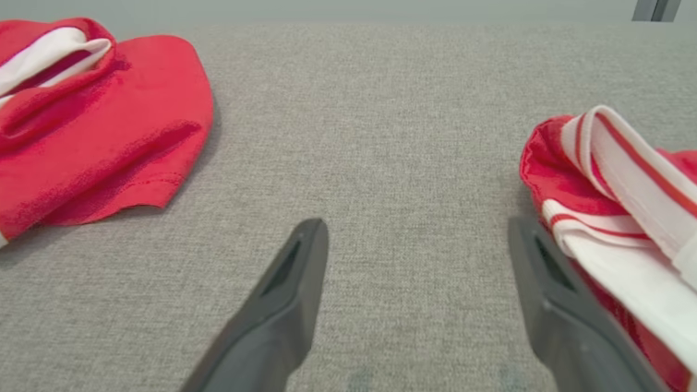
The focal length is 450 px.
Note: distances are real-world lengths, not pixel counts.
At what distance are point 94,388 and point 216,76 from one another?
21.0cm

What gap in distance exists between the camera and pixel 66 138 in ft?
0.723

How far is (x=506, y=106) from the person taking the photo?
24.1 cm

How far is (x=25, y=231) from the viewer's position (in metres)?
0.207

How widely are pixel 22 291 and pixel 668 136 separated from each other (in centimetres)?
29.3

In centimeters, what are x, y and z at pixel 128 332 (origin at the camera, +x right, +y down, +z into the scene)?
(-7.6, 4.8, 17.3)

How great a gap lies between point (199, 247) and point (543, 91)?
0.197m

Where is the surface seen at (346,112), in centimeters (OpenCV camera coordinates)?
(0.0, -4.7, 25.8)

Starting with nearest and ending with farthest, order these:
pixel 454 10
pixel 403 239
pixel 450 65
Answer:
1. pixel 403 239
2. pixel 450 65
3. pixel 454 10

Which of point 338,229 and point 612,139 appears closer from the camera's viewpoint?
point 612,139

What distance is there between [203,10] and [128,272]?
0.590 m

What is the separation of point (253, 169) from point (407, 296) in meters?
0.105

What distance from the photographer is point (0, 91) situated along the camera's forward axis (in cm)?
23.3

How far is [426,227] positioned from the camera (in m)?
0.185

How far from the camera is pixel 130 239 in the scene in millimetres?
207

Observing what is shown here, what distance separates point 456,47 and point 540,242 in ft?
0.846

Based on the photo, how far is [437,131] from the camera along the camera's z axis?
232 mm

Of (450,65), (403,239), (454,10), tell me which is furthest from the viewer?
(454,10)

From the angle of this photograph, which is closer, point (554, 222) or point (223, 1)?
point (554, 222)

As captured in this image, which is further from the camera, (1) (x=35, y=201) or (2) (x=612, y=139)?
(1) (x=35, y=201)

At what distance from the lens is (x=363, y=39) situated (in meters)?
0.341

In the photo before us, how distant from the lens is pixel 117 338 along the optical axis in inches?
6.79

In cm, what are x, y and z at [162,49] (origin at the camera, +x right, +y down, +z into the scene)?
(-9.9, -8.0, 26.7)
